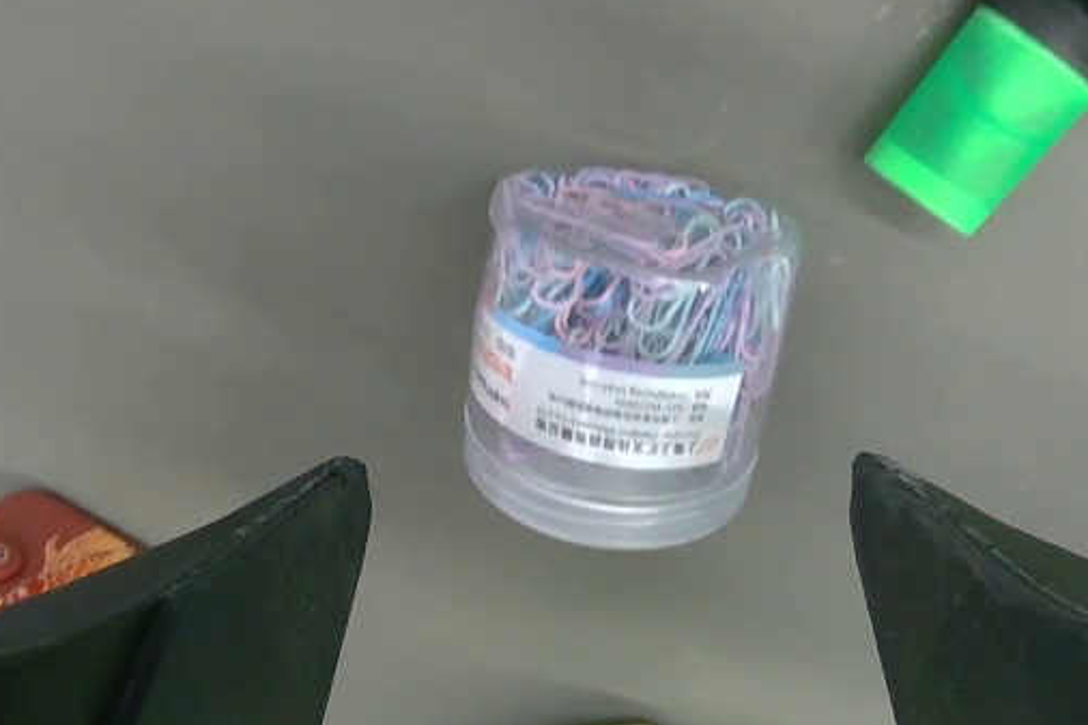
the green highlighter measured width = 2.5 centimeters
